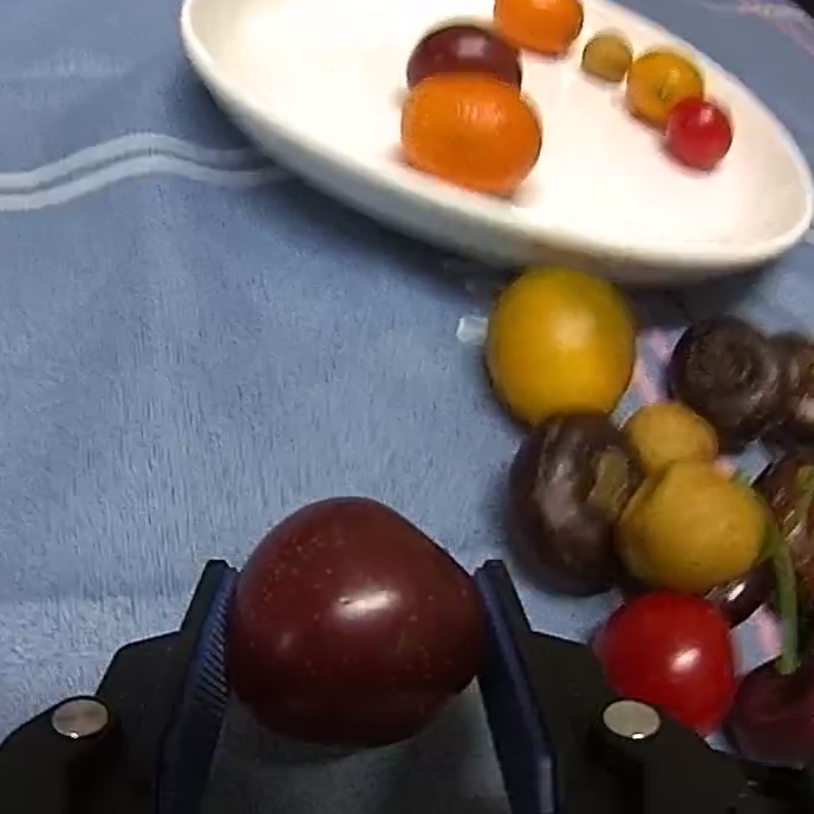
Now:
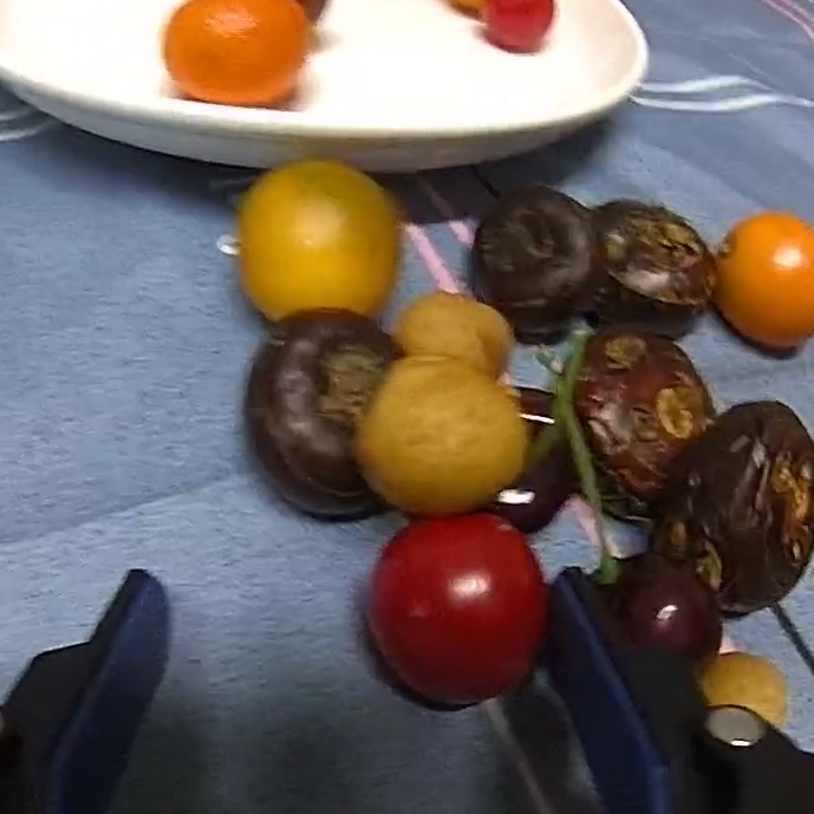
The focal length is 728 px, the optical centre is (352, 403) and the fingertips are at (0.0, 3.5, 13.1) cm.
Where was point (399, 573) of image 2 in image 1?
[629, 642]
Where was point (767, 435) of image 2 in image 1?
out of view
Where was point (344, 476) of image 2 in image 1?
[600, 558]
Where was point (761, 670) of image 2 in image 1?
out of view
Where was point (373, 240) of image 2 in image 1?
[619, 351]
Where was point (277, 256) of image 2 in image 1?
[538, 356]
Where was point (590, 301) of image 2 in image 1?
[772, 424]
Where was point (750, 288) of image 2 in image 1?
out of view
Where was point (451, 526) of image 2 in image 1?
[673, 606]
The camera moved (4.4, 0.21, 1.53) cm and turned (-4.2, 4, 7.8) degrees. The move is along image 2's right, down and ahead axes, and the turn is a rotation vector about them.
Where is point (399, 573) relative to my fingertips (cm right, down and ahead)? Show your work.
In image 1: (629, 642)
Lens distortion: too large to triangulate
Depth by eye ≈ 11.2 cm
Right of the camera = (x - centre x) * depth / focal length = (399 - 352) * 11.2 / 728 = 0.7 cm
Down from the camera = (y - centre y) * depth / focal length = (573 - 403) * 11.2 / 728 = 2.6 cm
From the fingertips = (right, down, depth) - fingertips = (0.7, 2.6, 11.2) - (0.0, 3.5, 13.1) = (0.7, -0.9, -1.9) cm
Between the fingers? maybe
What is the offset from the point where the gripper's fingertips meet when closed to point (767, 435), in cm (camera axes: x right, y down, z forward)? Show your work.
In image 1: out of view, so can't triangulate
Depth by eye ≈ 12.2 cm
Right of the camera ≈ 7.9 cm
Down from the camera ≈ 0.6 cm
From the fingertips = (right, down, depth) - fingertips = (7.9, 0.6, 12.2) - (0.0, 3.5, 13.1) = (7.9, -2.9, -0.9) cm
Between the fingers? no
